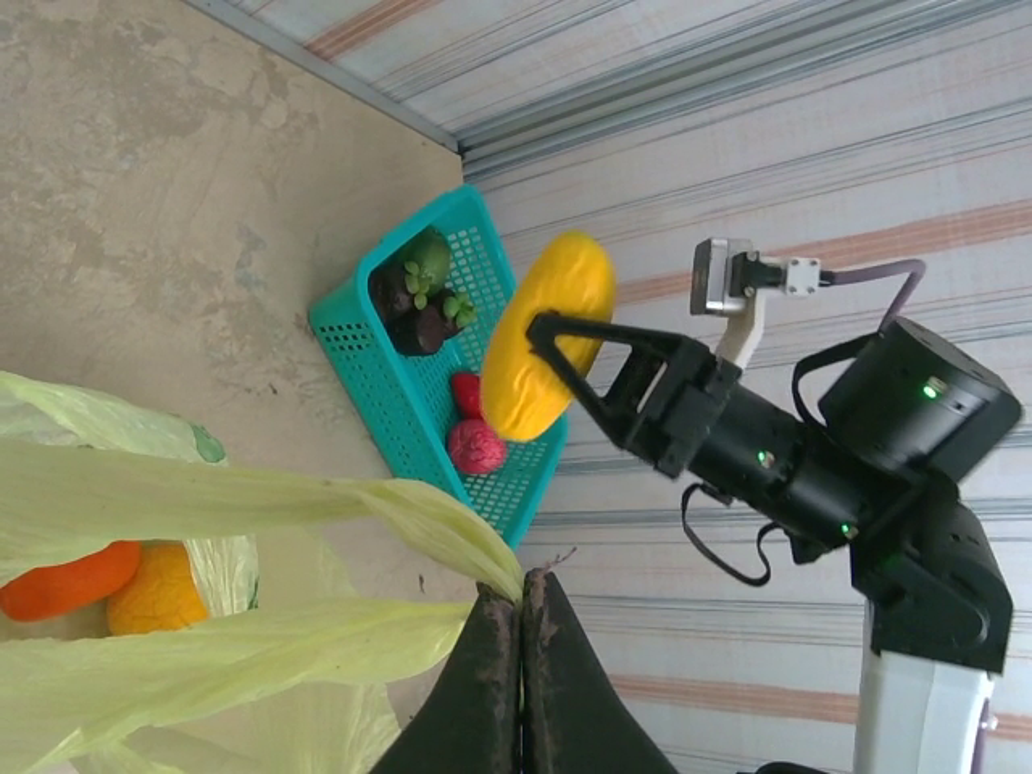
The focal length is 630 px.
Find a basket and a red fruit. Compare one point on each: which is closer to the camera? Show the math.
Basket: at (399, 394), depth ≈ 57.8 cm
Red fruit: at (474, 447), depth ≈ 74.1 cm
Compare the depths: 57.8 < 74.1
Answer: basket
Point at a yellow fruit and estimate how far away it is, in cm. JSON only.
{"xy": [158, 600], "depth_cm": 36.7}
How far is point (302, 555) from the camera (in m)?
0.549
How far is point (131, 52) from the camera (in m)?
0.477
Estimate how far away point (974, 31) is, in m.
0.658
